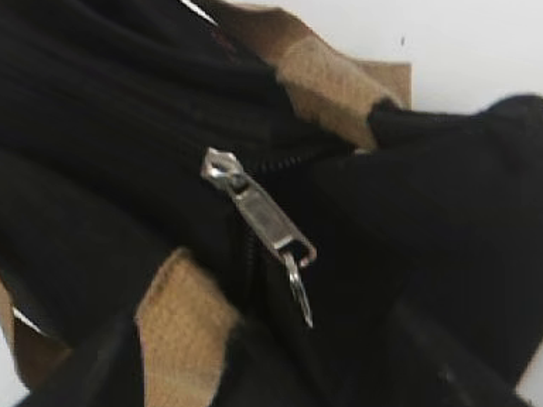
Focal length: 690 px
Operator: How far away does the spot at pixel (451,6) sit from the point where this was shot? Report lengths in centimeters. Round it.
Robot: Its depth is about 34 centimeters.
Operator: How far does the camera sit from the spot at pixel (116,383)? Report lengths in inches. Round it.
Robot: The depth is 4 inches.
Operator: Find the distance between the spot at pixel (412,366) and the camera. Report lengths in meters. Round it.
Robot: Estimated at 0.10 meters.
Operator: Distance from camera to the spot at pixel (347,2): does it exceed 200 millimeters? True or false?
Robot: true
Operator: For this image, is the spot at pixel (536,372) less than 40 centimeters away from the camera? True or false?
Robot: true
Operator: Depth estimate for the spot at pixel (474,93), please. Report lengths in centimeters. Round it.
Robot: The spot at pixel (474,93) sits about 33 centimeters away.
